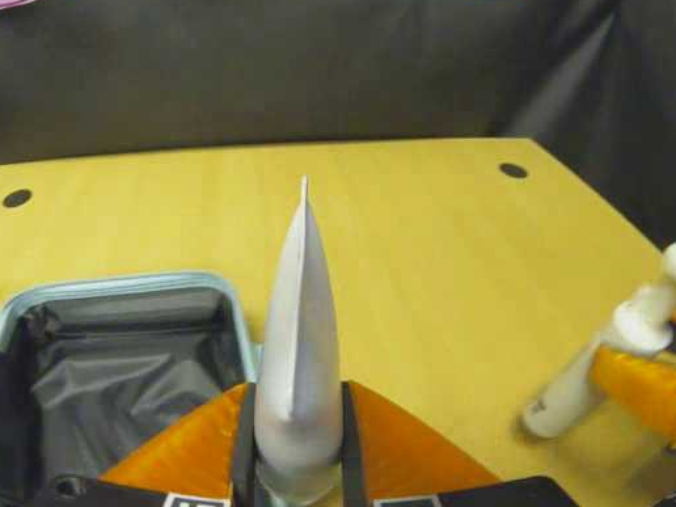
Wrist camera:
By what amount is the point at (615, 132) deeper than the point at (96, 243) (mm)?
Roughly 304 millimetres.
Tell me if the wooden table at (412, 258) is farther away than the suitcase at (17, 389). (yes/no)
Yes.
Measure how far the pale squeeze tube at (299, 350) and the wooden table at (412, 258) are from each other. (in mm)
Roughly 405 millimetres.
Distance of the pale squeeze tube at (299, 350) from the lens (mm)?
Roughly 100 millimetres.
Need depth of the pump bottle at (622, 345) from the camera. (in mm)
Roughly 215 millimetres.
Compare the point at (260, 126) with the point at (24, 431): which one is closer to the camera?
The point at (24, 431).
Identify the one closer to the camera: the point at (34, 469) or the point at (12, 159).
The point at (34, 469).
